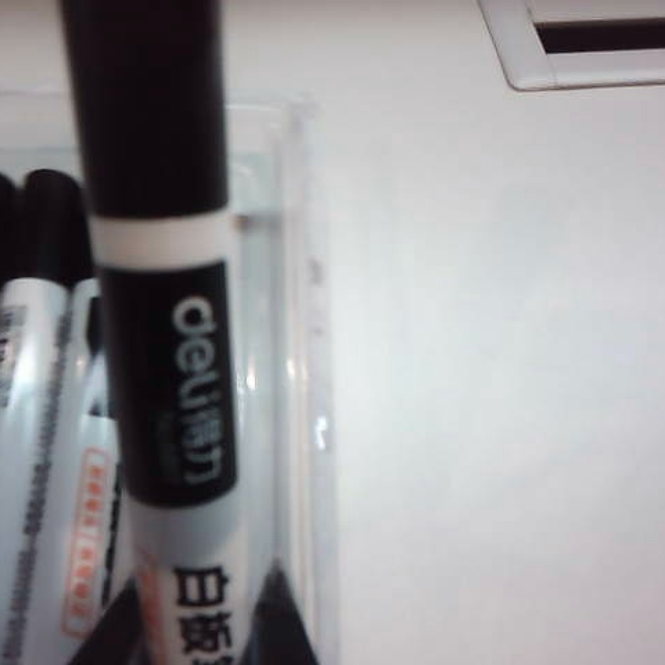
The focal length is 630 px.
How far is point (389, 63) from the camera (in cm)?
19.8
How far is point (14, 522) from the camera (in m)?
0.121
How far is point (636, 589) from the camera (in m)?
0.135
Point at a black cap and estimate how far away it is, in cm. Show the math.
Position in the image: (143, 56)
Edge pixels: (75, 110), (222, 103)
Size in pixels = sqrt((222 - 75)^2 + (110 - 103)^2) = 147 px
True size ≈ 1.3 cm
Depth = focal length * true size / size in pixels = 630 * 1.3 / 147 = 5.6 cm
